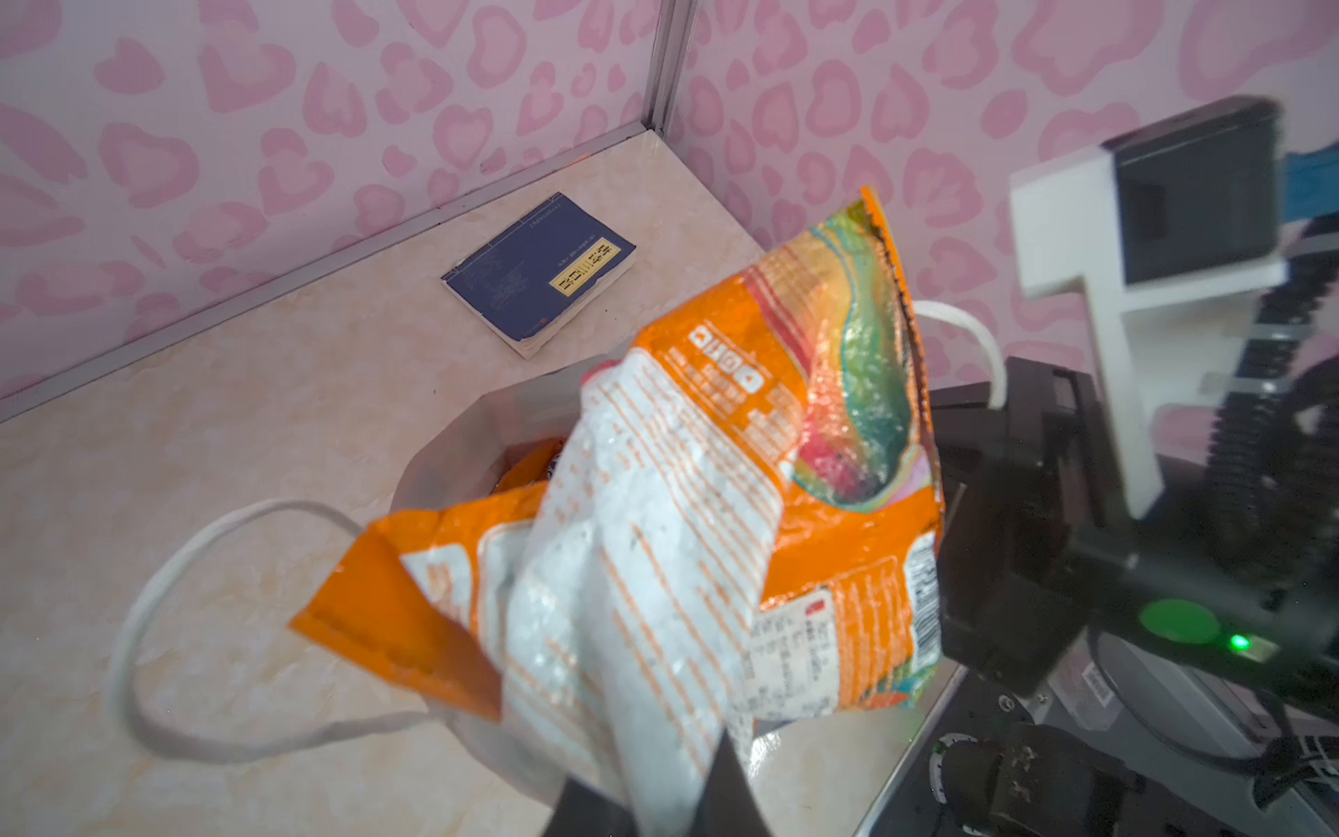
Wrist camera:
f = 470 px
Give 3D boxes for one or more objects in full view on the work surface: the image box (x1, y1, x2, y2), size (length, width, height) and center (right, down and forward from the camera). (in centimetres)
1. dark blue book: [442, 193, 635, 358], [18.1, 13.2, 2.1], [-14.4, -15.9, 53.4] cm

